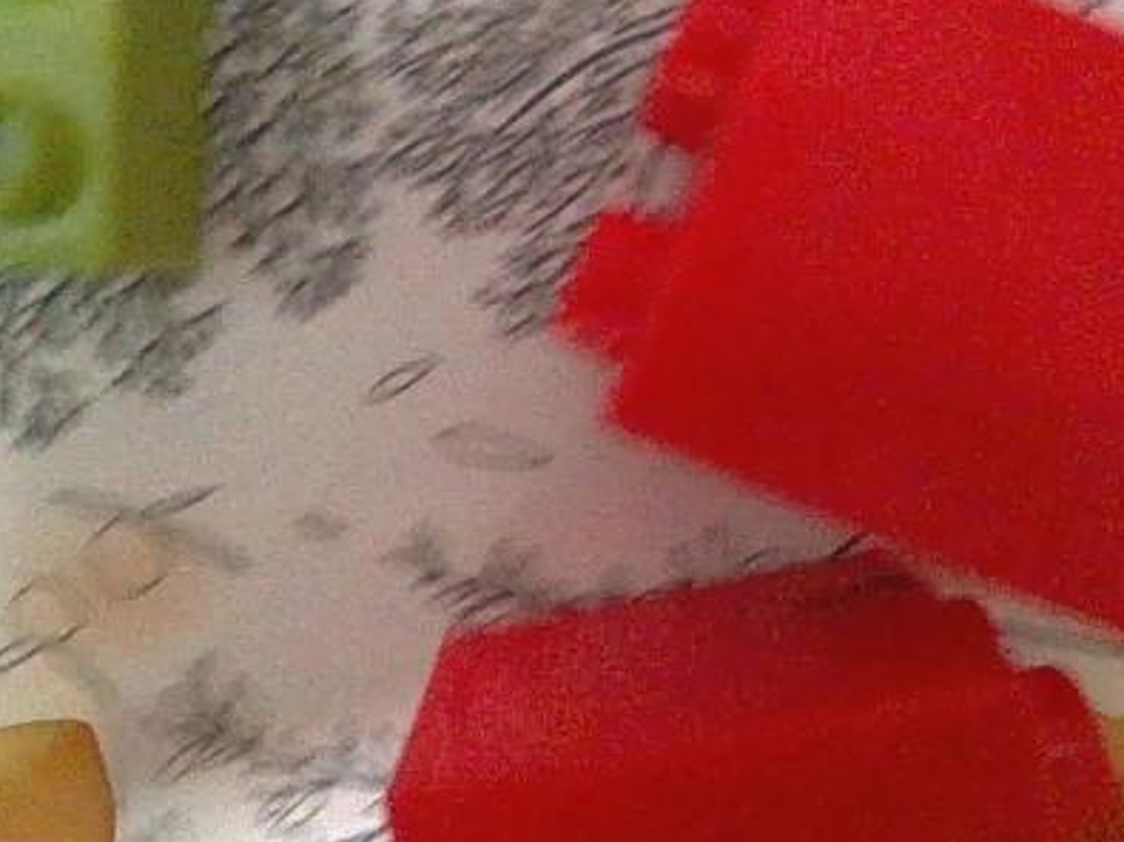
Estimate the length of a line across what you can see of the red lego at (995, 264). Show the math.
Physical size ≈ 3.0 cm
Edges: (884, 535), (1094, 25)
Apparent size = √((1094 - 884)² + (535 - 25)²) = 552 px
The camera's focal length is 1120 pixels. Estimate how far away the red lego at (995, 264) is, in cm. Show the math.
Distance = focal length · physical size / apparent size = 1120 · 3.0 / 552 = 6.1 cm
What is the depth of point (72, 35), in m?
0.074
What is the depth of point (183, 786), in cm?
9.7
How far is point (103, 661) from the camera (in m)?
0.097
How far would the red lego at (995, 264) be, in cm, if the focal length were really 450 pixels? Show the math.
Distance = focal length · physical size / apparent size = 450 · 3.0 / 552 = 2.4 cm
